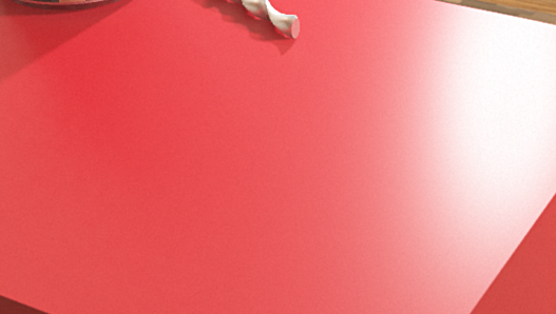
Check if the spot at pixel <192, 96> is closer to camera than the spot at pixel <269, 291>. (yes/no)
No.
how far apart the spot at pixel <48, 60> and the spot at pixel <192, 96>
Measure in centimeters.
About 6.2 cm.
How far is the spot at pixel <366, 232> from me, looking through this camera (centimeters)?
About 34.7 cm.
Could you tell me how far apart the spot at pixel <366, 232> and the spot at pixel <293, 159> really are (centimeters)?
About 4.6 cm.
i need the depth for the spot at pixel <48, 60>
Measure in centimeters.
About 44.7 cm.
